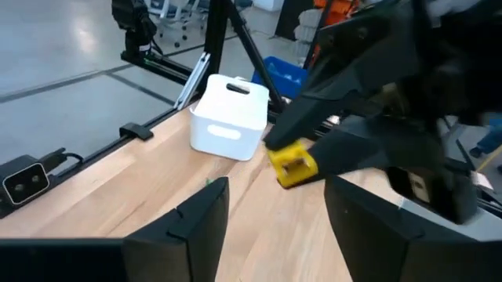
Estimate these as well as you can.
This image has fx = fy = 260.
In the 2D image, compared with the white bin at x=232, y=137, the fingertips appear lower.
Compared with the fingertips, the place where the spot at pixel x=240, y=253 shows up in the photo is lower.
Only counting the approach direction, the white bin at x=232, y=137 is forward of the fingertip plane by 32.9 cm.
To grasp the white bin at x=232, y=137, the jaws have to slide left.
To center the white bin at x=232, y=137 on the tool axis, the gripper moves 4.6 cm left and 9.4 cm down.
